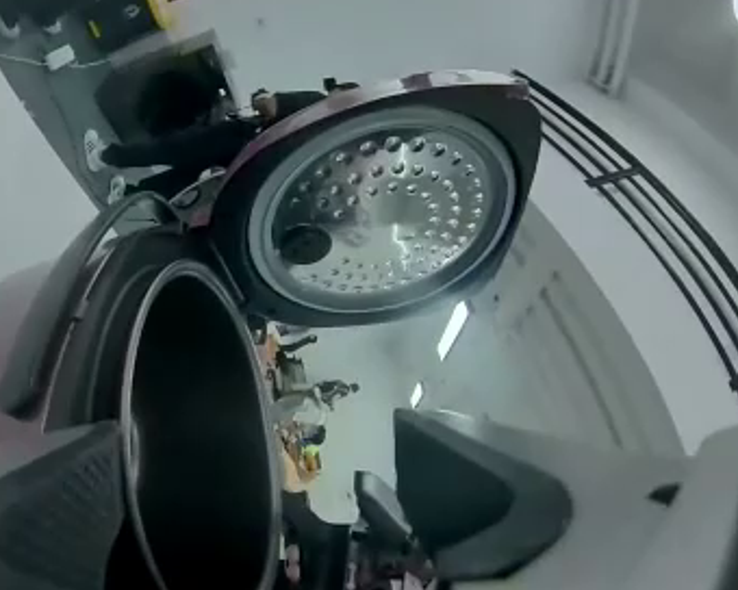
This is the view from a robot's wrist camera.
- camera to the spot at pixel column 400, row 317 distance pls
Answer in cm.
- It's about 39.5 centimetres away.
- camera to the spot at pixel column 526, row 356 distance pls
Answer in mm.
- 2780 millimetres, roughly.
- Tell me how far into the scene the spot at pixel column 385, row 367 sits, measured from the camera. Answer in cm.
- It's roughly 660.9 centimetres from the lens.
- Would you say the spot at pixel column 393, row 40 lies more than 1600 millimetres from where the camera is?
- Yes
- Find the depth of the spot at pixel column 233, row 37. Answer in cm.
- Roughly 195.4 centimetres from the viewpoint.
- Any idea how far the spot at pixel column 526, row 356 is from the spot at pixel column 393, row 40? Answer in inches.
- The distance is about 112.1 inches.
